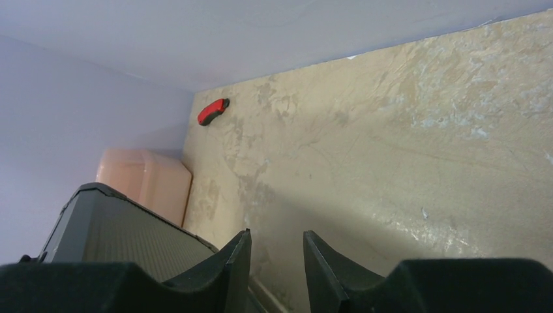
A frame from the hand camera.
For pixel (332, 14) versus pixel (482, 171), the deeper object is pixel (332, 14).
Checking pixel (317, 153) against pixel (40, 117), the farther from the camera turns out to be pixel (40, 117).
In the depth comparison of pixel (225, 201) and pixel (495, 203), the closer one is pixel (495, 203).
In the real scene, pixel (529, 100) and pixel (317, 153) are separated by 19.9 cm, point to point.
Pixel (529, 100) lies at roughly 17.1 cm from the camera.
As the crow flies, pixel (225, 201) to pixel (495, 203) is 44.5 cm.
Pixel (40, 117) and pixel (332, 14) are 84.7 cm apart.
